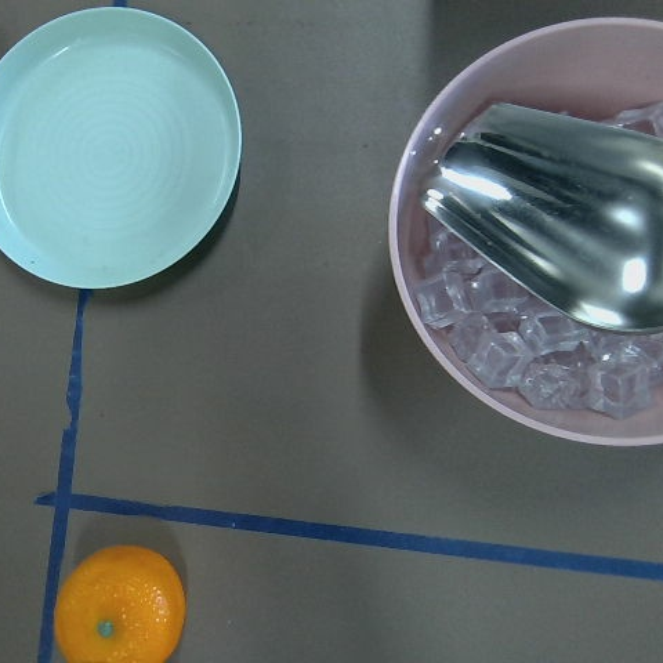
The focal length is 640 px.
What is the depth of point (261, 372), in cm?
40.9
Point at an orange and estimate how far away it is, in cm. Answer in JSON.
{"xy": [120, 605], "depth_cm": 35.6}
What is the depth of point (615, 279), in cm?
30.5
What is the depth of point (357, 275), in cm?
40.5
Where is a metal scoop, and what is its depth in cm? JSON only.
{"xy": [579, 207], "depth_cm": 32.0}
